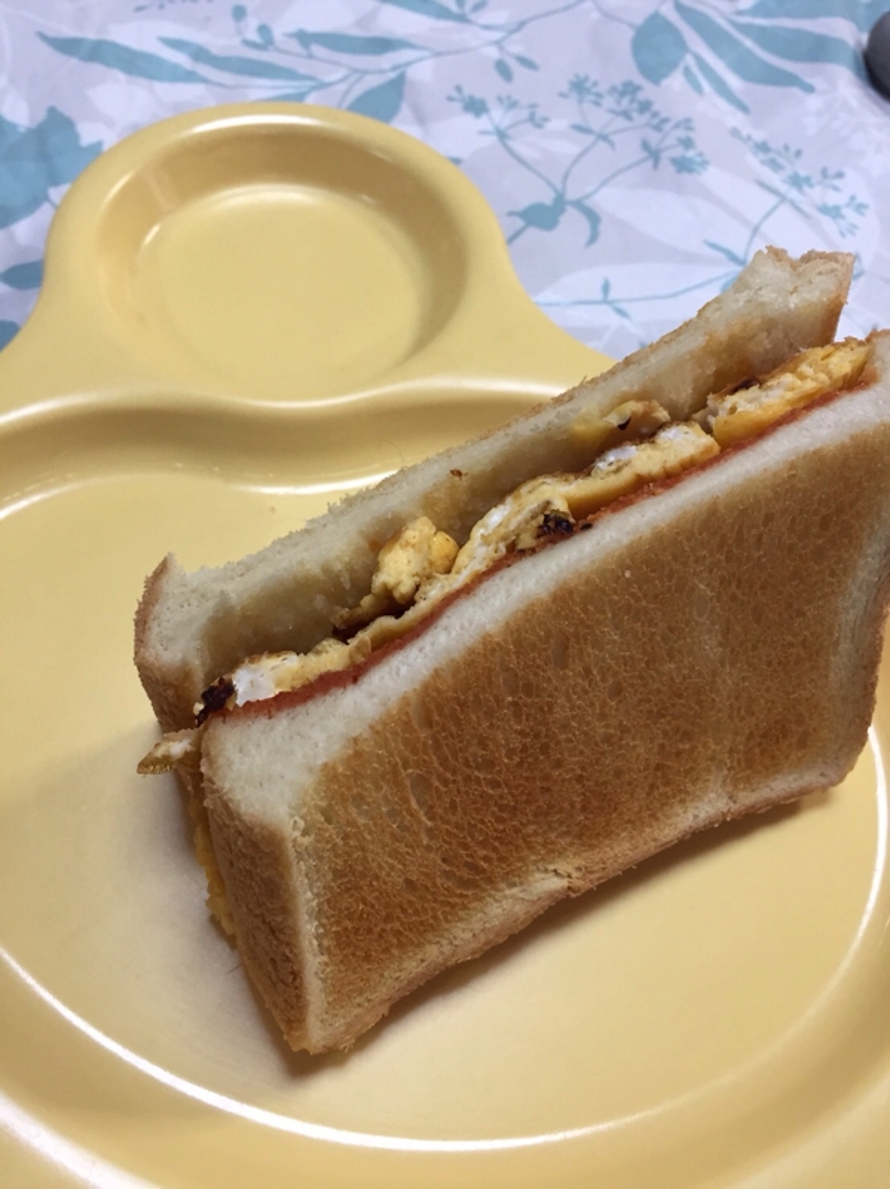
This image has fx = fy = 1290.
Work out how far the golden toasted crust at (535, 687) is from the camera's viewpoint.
Around 17.5 centimetres
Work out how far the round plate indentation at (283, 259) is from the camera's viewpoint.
Around 26.7 centimetres
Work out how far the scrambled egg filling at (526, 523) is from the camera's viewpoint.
Around 18.0 centimetres
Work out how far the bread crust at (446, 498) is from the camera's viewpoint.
Around 18.9 centimetres
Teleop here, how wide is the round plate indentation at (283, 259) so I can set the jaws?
Around 7.5 centimetres
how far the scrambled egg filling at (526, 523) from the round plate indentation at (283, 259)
Around 11.5 centimetres
